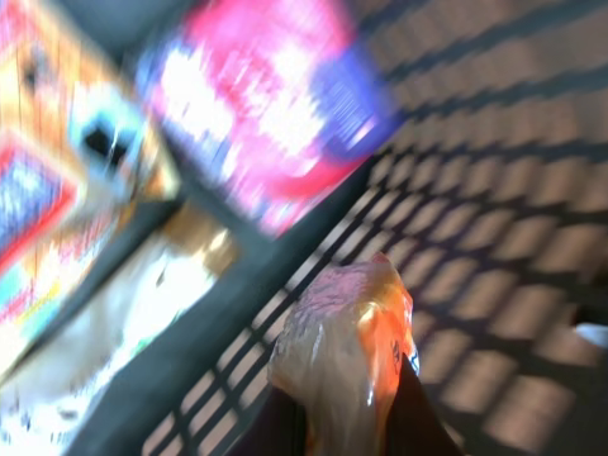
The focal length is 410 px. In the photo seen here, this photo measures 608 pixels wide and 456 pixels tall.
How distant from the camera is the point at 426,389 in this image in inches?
7.00

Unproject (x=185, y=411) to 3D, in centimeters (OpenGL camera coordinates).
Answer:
(-7.9, -12.2, -28.0)

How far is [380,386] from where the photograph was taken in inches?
2.89

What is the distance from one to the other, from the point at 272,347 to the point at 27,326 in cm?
13.8

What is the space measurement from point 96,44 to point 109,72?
33mm

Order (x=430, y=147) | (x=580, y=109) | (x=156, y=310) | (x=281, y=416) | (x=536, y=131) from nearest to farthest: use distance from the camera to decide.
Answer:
(x=281, y=416) → (x=580, y=109) → (x=536, y=131) → (x=156, y=310) → (x=430, y=147)

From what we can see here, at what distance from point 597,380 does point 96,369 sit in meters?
0.241

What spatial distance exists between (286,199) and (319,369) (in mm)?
190

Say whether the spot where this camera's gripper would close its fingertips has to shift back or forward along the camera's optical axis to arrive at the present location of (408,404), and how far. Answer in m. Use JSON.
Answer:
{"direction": "back", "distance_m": 0.026}

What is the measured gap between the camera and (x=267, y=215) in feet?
0.863

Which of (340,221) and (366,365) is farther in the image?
(340,221)

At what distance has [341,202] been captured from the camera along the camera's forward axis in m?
0.318

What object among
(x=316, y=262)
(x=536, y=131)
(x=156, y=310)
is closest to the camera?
(x=536, y=131)

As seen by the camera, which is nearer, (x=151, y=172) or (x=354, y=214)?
(x=151, y=172)

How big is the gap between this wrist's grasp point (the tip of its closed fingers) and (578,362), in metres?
0.107

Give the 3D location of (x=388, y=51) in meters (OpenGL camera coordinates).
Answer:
(0.052, 0.108, -0.248)

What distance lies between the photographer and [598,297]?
0.503ft

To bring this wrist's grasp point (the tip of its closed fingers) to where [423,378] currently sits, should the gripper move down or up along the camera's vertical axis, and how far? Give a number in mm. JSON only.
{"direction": "down", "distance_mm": 34}

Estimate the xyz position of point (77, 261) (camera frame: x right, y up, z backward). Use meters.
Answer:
(-0.125, -0.019, -0.236)

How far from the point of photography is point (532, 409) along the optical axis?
0.143 metres

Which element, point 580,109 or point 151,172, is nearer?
point 580,109

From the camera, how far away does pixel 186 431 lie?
26.6 cm

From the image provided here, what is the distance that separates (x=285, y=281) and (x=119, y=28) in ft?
0.630

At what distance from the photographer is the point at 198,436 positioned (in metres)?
0.256

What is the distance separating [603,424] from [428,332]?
0.265ft

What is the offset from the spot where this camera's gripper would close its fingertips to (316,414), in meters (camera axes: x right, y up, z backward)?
(-0.004, 0.000, 0.020)

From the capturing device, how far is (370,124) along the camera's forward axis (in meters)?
0.263
